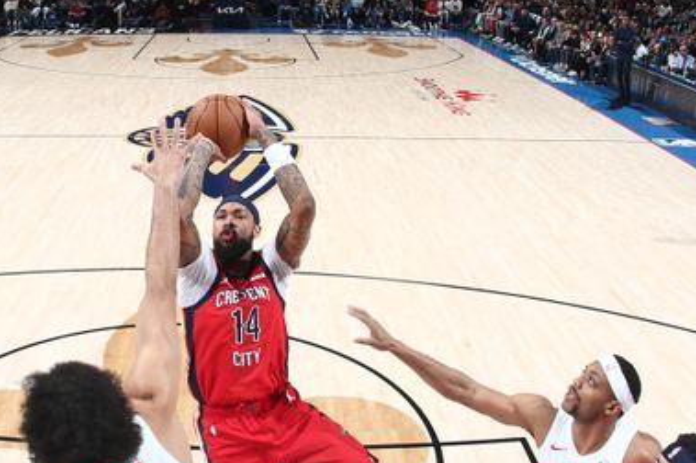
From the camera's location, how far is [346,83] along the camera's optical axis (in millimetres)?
18384

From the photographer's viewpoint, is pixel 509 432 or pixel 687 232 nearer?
pixel 509 432

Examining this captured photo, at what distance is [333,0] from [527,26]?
604 cm

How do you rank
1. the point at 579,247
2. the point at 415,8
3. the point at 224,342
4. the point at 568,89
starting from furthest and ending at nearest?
1. the point at 415,8
2. the point at 568,89
3. the point at 579,247
4. the point at 224,342

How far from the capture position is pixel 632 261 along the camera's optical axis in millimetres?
9551

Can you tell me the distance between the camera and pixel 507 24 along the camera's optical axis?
980 inches

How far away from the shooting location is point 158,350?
8.78 ft

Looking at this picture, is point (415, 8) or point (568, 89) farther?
point (415, 8)

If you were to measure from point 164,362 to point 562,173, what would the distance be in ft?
35.0

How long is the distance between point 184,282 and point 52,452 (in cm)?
181

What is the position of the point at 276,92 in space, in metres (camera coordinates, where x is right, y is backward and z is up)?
(-1.36, -17.14, 2.55)

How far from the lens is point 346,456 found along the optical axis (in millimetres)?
4018

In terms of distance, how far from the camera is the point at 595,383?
337 centimetres

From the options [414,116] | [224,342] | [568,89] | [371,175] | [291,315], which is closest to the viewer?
[224,342]

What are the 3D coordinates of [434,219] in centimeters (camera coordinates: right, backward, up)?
(96, -1053, 12)

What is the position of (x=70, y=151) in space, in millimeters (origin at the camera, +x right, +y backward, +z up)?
(-3936, -12671, 1133)

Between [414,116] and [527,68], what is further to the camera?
[527,68]

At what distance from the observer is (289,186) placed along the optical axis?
12.8 ft

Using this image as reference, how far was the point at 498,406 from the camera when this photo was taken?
3.61m

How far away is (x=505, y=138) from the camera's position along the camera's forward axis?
1452 centimetres

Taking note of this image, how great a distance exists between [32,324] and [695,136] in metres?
11.6

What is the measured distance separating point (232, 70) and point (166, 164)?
16556mm

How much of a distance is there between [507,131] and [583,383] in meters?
11.9
